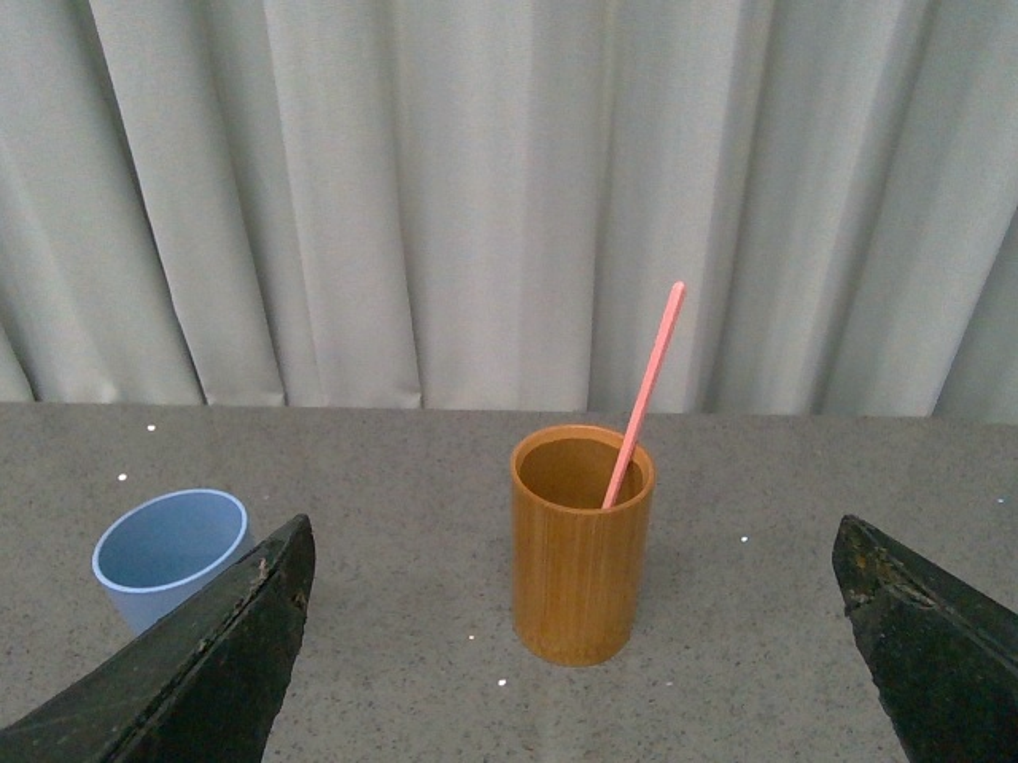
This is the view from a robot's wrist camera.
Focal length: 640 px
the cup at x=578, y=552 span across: 0.07 metres.
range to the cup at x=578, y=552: 0.34 metres.
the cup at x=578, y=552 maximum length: 0.15 metres.
